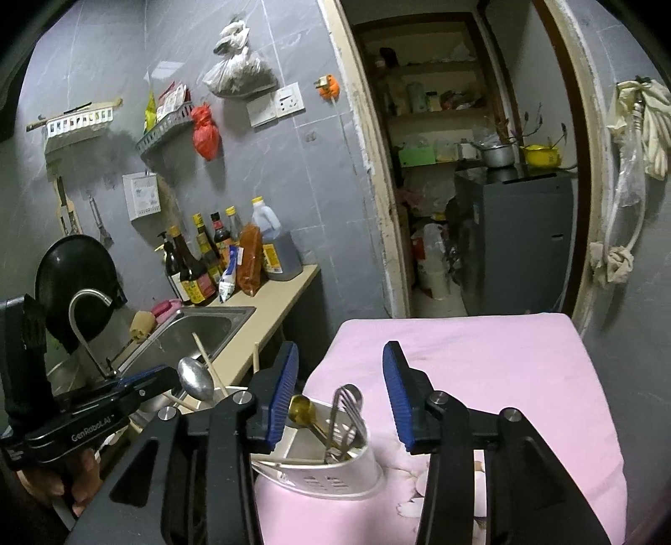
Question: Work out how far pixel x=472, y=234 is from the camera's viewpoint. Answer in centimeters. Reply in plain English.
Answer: Looking through the camera, pixel x=472, y=234 is about 114.3 centimeters away.

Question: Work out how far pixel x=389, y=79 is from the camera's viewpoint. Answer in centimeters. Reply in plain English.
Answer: Looking through the camera, pixel x=389, y=79 is about 140.7 centimeters away.

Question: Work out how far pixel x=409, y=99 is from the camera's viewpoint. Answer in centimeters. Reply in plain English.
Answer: Looking through the camera, pixel x=409, y=99 is about 145.3 centimeters away.

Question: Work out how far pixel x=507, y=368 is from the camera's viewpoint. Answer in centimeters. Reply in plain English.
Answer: Looking through the camera, pixel x=507, y=368 is about 30.9 centimeters away.

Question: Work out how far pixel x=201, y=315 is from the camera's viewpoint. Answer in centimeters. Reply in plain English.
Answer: Looking through the camera, pixel x=201, y=315 is about 69.4 centimeters away.

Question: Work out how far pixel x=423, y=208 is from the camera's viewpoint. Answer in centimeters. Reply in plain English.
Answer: Looking through the camera, pixel x=423, y=208 is about 176.4 centimeters away.

